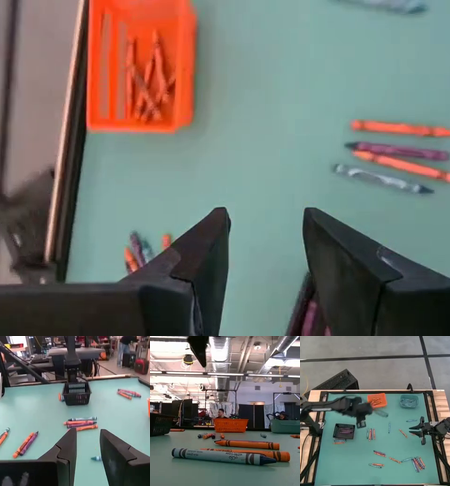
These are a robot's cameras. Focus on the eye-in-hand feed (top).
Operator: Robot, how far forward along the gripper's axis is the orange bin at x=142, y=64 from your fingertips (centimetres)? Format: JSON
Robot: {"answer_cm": 29.7}
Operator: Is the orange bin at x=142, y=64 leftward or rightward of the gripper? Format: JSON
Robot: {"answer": "left"}
